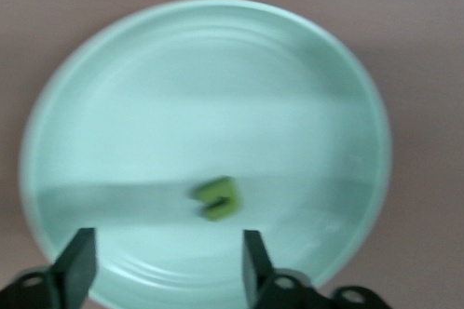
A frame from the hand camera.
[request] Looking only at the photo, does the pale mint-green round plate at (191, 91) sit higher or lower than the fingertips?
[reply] higher
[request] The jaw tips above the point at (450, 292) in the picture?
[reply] yes
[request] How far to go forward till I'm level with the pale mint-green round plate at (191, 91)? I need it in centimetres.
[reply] 4.5
